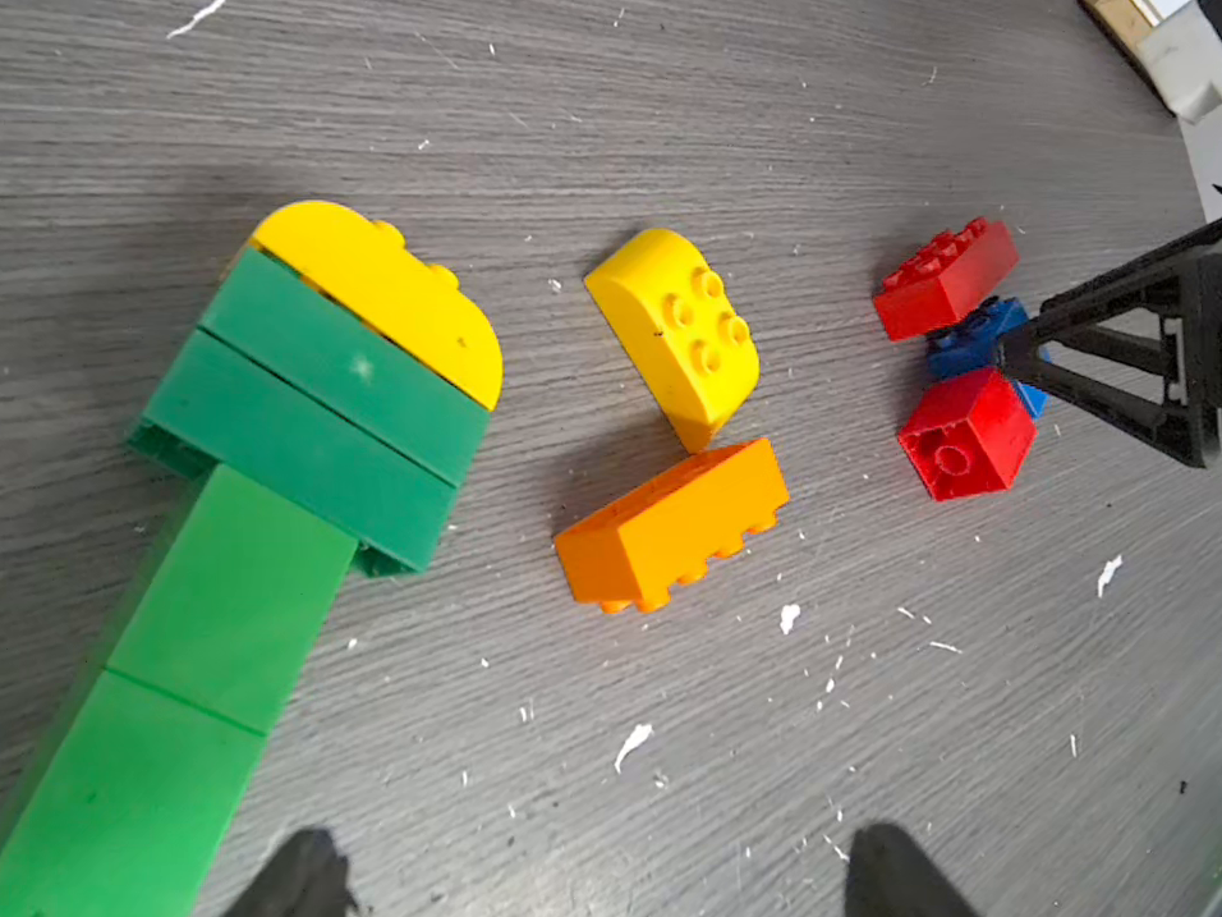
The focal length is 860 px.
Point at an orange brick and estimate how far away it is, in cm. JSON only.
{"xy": [639, 549], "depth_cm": 21.8}
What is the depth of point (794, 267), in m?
0.33
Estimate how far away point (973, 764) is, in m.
0.33
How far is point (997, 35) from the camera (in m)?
0.47
